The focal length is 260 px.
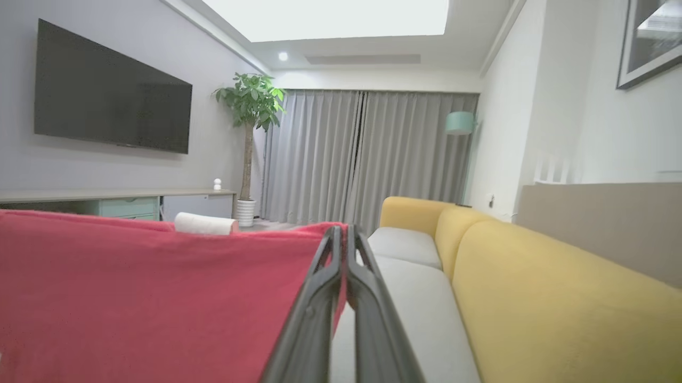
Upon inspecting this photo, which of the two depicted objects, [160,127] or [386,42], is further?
[386,42]

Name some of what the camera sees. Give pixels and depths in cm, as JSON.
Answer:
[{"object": "dark television", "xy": [112, 90], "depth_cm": 198.4}, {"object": "yellow sofa", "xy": [532, 276], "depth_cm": 60.1}, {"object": "potted plant", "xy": [251, 100], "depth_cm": 313.5}]

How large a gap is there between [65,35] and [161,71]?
809 mm

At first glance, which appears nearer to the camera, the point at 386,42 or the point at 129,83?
the point at 129,83

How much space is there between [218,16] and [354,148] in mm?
2205

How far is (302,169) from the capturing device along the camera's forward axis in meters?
4.065

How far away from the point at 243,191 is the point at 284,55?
195.0 centimetres

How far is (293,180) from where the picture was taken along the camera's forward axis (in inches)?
162.18

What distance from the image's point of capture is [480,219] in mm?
1480

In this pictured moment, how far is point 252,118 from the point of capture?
3387 mm

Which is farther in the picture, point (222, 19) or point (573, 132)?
point (222, 19)

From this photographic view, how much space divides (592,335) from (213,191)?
9.866 ft

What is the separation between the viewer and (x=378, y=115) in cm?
366.0

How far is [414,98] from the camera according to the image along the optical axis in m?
3.510

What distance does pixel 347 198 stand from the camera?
12.722ft

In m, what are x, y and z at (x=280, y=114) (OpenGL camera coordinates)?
(-0.862, 1.391, -3.714)

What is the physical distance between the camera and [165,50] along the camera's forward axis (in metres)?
2.431

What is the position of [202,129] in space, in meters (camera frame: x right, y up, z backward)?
(-1.585, 0.948, -2.967)
